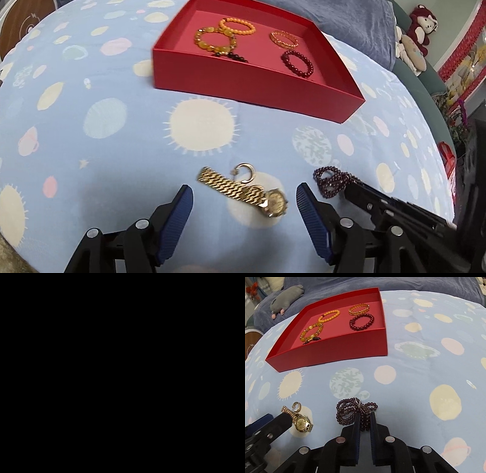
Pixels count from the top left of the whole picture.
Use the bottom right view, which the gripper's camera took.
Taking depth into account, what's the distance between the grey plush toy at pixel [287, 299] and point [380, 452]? ~1.337 m
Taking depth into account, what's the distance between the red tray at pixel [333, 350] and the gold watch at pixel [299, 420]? ~0.112 m
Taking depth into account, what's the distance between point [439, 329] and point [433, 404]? ~0.165 m
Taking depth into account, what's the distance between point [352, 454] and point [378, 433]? ~0.027 m
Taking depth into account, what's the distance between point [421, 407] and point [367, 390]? ~0.069 m
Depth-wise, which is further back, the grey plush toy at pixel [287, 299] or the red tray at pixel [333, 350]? the grey plush toy
